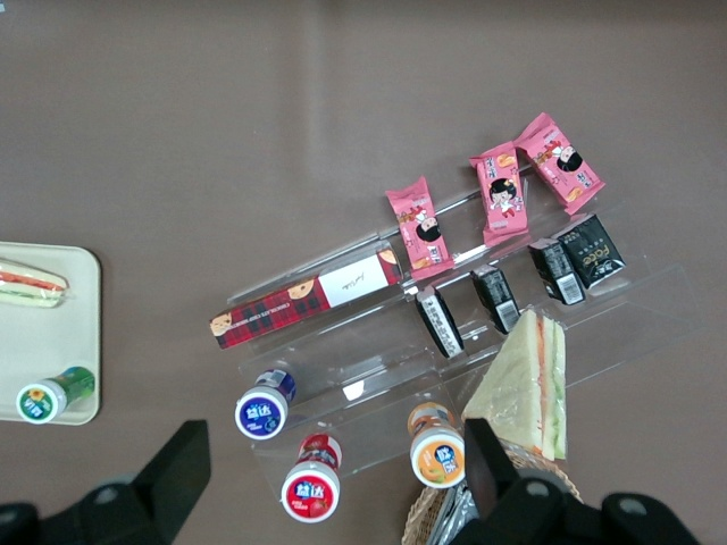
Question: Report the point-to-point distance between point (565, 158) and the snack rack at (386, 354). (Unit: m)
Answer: Approx. 0.349 metres.

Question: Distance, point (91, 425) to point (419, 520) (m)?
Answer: Approx. 0.510 metres.

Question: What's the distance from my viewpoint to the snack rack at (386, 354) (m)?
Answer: Approx. 0.623 metres.

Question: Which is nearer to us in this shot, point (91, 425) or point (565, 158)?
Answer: Point (565, 158).

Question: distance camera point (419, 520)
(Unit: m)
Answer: Approx. 0.614 metres.

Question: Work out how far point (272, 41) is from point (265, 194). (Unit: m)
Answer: Approx. 0.209 metres.

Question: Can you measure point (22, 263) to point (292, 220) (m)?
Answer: Approx. 0.401 metres.

